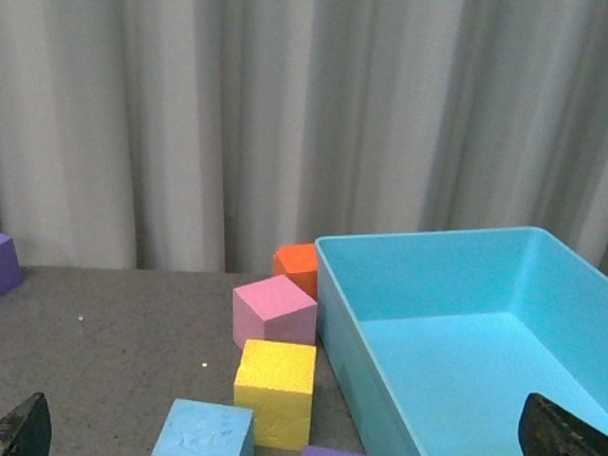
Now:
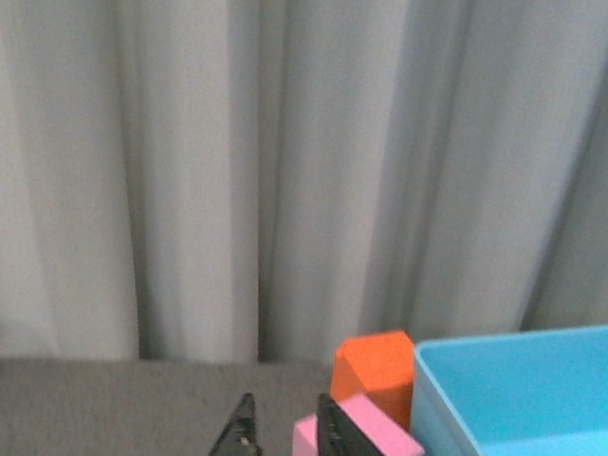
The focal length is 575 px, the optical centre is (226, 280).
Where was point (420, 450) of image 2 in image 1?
[313, 305]
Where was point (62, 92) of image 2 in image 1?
[83, 66]
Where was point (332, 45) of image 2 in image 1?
[271, 35]
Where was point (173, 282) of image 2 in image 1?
[161, 210]
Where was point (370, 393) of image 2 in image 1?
[289, 275]
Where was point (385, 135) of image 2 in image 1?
[308, 99]
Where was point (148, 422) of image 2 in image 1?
[139, 304]
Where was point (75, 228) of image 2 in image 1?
[90, 164]
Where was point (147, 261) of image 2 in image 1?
[143, 194]
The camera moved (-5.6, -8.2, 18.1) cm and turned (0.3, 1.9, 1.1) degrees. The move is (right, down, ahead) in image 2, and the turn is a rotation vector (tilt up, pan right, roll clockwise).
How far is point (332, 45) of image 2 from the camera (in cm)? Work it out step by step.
In image 1: (271, 35)
Lens distortion: small
With the camera's turn undone = (271, 35) rotated by (-0.3, -1.9, -1.1) degrees = (247, 38)
Parallax in x = 247 − 332 = -85 px
Pixels from centre = 247 − 226 = 21 px
Depth = (focal length × move right − pixels from centre × move ahead) ÷ parallax = (575 × (-5.6) − 21 × 18.1) ÷ (-85) = (-3220 − 380.1) ÷ (-85) = -3600.1 ÷ (-85) = 42.4 cm
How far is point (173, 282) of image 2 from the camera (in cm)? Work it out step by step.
In image 1: (161, 210)
Lens distortion: small
With the camera's turn undone = (161, 210) rotated by (-0.3, -1.9, -1.1) degrees = (140, 214)
Parallax in y = 214 − 282 = -68 px
Pixels from centre = 214 − 280 = -66 px
Depth = (focal length × move down − pixels from centre × move ahead) ÷ parallax = (575 × (-8.2) − (-66) × 18.1) ÷ (-68) = (-4715 − (-1194.6)) ÷ (-68) = -3520.4 ÷ (-68) = 51.8 cm
